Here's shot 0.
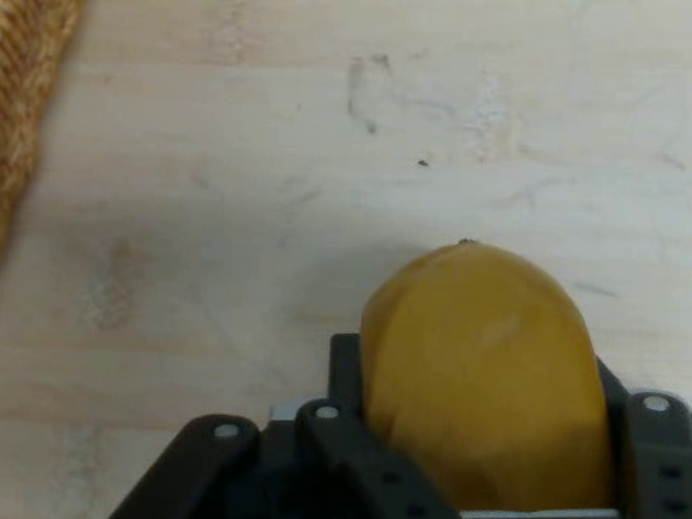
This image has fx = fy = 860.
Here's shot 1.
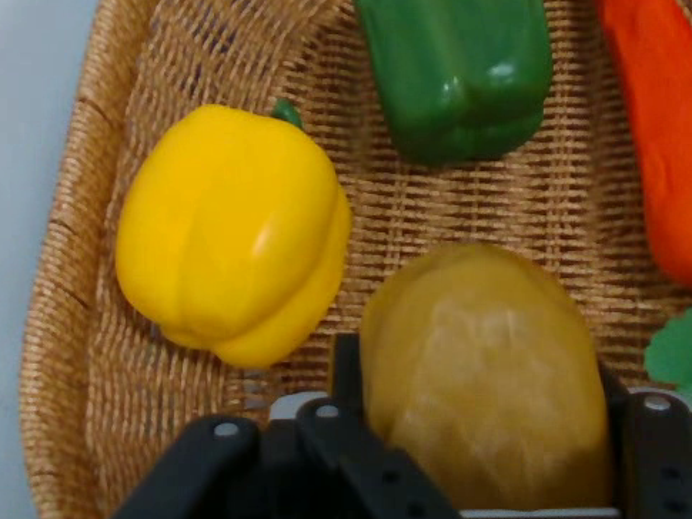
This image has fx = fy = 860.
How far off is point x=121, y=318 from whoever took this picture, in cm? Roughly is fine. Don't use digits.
twenty-eight centimetres

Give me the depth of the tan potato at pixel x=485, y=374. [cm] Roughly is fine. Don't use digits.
fifteen centimetres

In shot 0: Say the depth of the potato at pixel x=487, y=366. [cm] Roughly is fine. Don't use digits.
fifteen centimetres

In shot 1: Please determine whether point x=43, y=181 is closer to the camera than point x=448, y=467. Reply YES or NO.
NO

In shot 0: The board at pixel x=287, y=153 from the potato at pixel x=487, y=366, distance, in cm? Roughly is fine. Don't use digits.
ten centimetres

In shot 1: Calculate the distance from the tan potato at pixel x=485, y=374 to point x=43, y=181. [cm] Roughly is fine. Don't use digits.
twenty-seven centimetres

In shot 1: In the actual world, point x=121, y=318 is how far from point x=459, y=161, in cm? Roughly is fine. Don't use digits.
thirteen centimetres

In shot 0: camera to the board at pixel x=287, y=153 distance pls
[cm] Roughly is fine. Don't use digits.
twenty-three centimetres

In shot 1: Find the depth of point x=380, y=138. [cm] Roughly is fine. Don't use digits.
thirty-four centimetres

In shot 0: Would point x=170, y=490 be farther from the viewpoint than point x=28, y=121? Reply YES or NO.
NO

